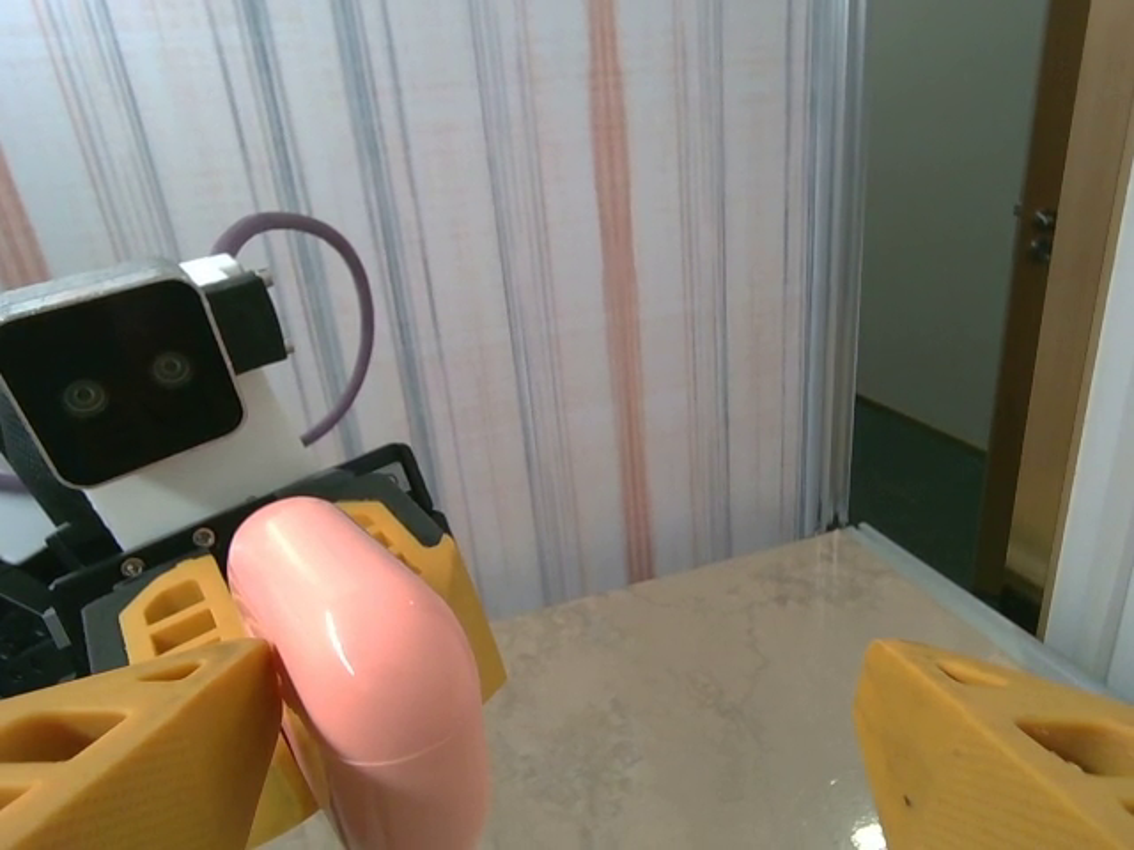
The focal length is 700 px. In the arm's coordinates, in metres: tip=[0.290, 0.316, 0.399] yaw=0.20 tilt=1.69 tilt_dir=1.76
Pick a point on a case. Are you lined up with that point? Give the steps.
Case: pixel (372, 689)
Spot straight below the gripper: below the picture
Gap right in the picture: about -0.023 m
Gap up in the picture: about -0.011 m, ignoring height (the point only appears above the landing spot because of the viewpoint)
Picture right, in the arm's axes = (cos(yaw), sin(yaw)) = (cos(0.20), sin(0.20)) = (0.980, 0.199)
Picture up, in the arm's axes = (-sin(yaw), cos(yaw)) = (-0.199, 0.980)
Move = gap right * picture right + gap up * picture up = -0.023 * (0.980, 0.199) + (-0.011) * (-0.199, 0.980) = (-0.020, -0.015) m
New position = tip + move = (0.290, 0.316) + (-0.020, -0.015) = (0.270, 0.301) m
Distance to move = sqrt((-0.020)^2 + (-0.015)^2) = 0.025 m
Lined up (within 0.02 m)? 0.025 >= 0.02, so no
